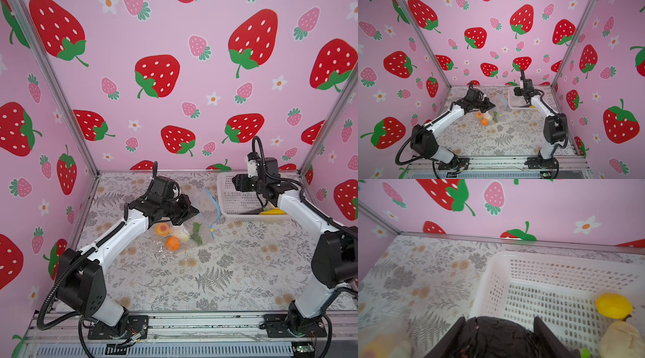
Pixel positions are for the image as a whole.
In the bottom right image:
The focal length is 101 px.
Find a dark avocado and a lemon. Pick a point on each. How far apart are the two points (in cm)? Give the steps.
Dark avocado: pixel (497, 338), depth: about 6.9 cm
Lemon: pixel (613, 305), depth: about 20.5 cm
Gap across the image: about 23.5 cm
Depth gap = 20.5 - 6.9 = 13.6 cm
Total distance = sqrt(gap across the image^2 + depth gap^2) = sqrt(23.5^2 + 13.6^2) = 27.2 cm
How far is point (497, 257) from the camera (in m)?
0.251
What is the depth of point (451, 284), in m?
0.367
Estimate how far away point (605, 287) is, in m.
0.233
